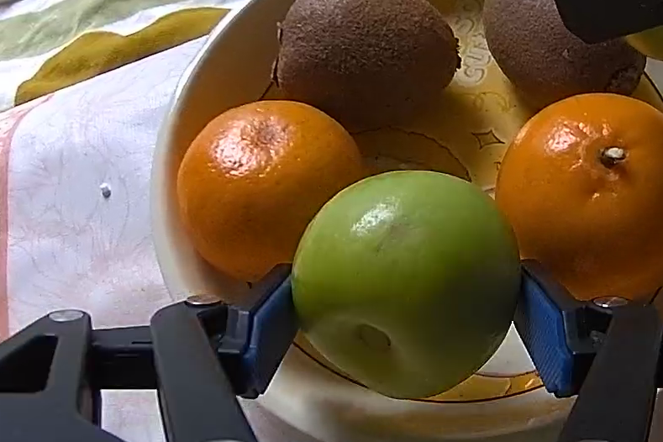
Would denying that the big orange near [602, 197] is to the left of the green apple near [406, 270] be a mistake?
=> no
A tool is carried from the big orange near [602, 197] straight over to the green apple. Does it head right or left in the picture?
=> left
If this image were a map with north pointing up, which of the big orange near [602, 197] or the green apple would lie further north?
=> the big orange
